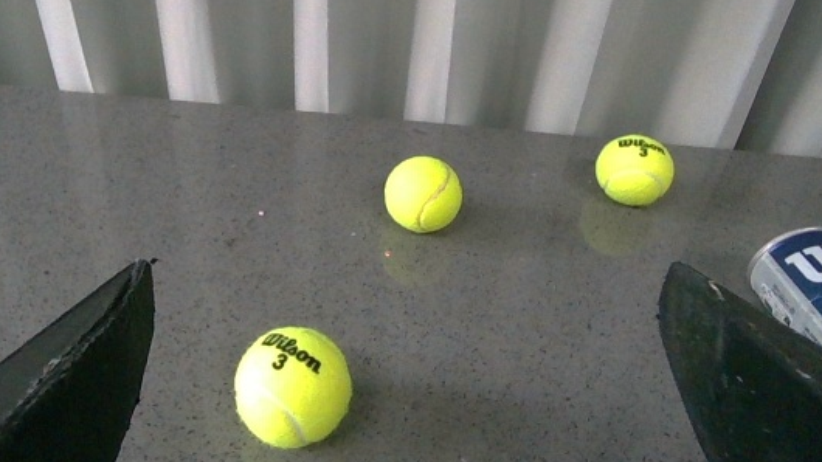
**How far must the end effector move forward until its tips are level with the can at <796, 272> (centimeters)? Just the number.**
20.6

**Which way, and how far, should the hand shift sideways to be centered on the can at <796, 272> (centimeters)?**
26.2 right

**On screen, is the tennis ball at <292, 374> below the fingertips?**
yes

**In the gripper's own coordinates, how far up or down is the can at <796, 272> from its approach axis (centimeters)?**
17.4 down

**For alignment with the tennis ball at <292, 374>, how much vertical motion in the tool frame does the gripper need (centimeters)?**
20.5 down

